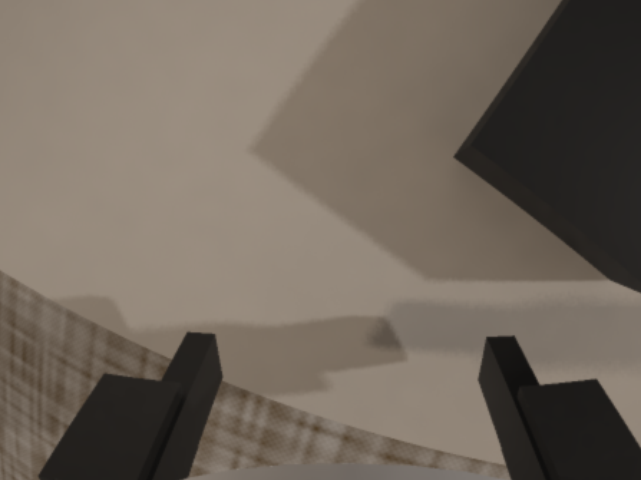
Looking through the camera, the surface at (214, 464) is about 13.2 centimeters away.
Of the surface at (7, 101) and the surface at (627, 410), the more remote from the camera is the surface at (7, 101).
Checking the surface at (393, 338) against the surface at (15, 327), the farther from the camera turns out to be the surface at (15, 327).
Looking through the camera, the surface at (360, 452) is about 12.3 centimeters away.
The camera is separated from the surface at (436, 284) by 11.4 centimeters.
